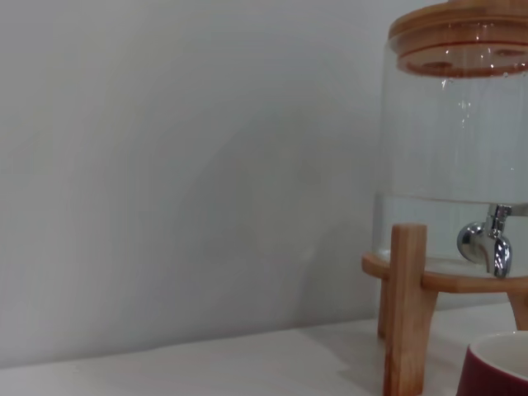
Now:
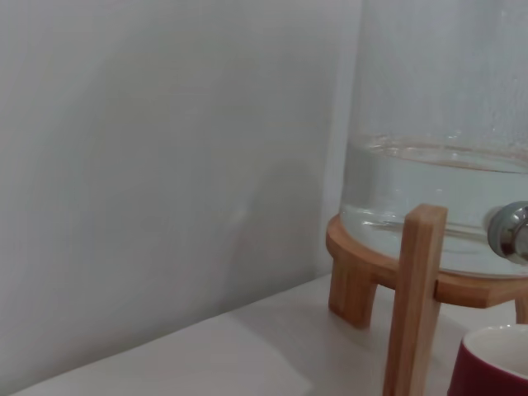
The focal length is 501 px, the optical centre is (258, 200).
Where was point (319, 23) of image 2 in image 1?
[370, 123]
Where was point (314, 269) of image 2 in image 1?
[371, 312]
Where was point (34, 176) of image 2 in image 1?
[175, 211]
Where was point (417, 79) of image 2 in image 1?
[414, 150]
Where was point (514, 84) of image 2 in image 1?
[477, 150]
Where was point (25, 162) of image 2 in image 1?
[171, 202]
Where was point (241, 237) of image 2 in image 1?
[309, 273]
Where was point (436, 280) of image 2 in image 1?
[421, 274]
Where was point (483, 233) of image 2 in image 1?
[456, 246]
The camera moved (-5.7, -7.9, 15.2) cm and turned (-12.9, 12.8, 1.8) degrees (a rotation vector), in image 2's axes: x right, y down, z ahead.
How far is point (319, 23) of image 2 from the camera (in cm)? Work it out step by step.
Same point in image 1: (370, 123)
Lens distortion: small
Without the rotation = (370, 123) rotated by (12.9, -12.8, -1.8) degrees = (255, 2)
Shift in x = 255 - 319 = -64 px
Pixels from centre = 255 - 258 = -3 px
Depth = (focal length × move right - pixels from centre × move ahead) / shift = (501 × (-5.7) - (-3) × 15.2) / (-64) = (-2855.7 - (-45.6)) / (-64) = -2810.1 / (-64) = 43.9 cm
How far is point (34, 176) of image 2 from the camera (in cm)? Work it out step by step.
Same point in image 1: (175, 211)
Lens distortion: small
Without the rotation = (175, 211) rotated by (12.9, -12.8, -1.8) degrees = (48, 98)
Shift in y = 98 - 176 = -78 px
Pixels from centre = 98 - 200 = -102 px
Depth = (focal length × move down - pixels from centre × move ahead) / shift = (501 × (-7.9) - (-102) × 15.2) / (-78) = (-3957.9 - (-1550.4)) / (-78) = -2407.5 / (-78) = 30.9 cm
